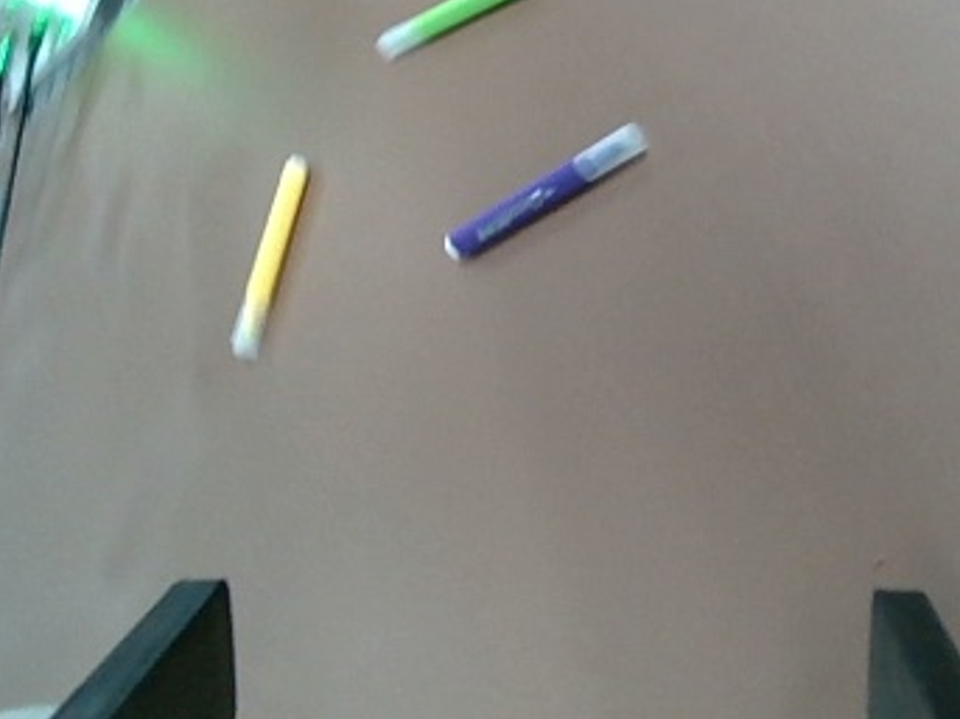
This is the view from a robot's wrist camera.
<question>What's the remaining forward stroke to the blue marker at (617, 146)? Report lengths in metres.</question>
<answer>0.384</answer>
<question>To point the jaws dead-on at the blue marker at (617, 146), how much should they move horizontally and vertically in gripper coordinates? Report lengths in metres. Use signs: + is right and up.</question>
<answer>0.006, 0.052</answer>
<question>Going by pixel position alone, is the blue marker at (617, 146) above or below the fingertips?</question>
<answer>above</answer>
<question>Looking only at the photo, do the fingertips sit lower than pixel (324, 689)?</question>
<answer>no</answer>
